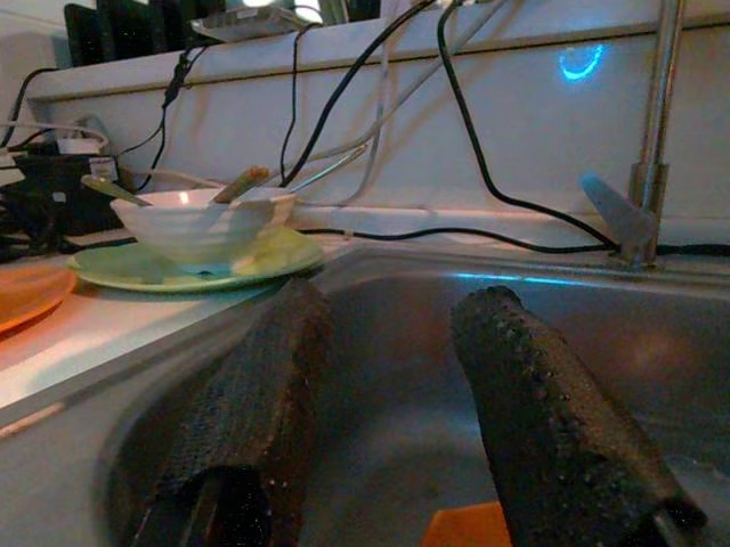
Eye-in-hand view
Q: How far does the camera sit from pixel (347, 25)?
A) 85.7 centimetres B) 47.1 centimetres C) 156.0 centimetres
A: B
Q: How far does the camera sit from pixel (17, 91)?
A) 70.7 centimetres B) 43.6 centimetres
A: A
Q: How far does the camera sit from pixel (285, 153)?
A) 76.1 centimetres B) 54.2 centimetres
A: B
Q: How far does the camera sit from pixel (616, 103)?
A) 161.3 centimetres B) 39.7 centimetres C) 325.1 centimetres D) 80.0 centimetres
A: B
Q: How far does the camera sit from pixel (220, 288)?
A) 61.8 centimetres B) 34.8 centimetres C) 19.6 centimetres D) 11.1 centimetres
A: B
Q: How far does the camera sit from pixel (184, 235)?
A) 22.0 centimetres B) 34.7 centimetres
A: B
Q: In this picture, how far from the camera is pixel (83, 396)?
A) 19.9 centimetres B) 39.2 centimetres C) 152.2 centimetres D) 77.3 centimetres
A: A
Q: what is distance between pixel (17, 91) and pixel (285, 153)
A) 49.8 centimetres B) 28.4 centimetres C) 16.2 centimetres
A: A
